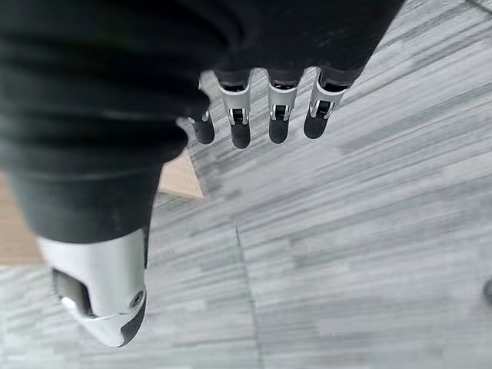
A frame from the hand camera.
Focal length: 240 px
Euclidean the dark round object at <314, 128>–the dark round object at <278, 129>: 0.03 m
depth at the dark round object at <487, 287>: 0.44 m
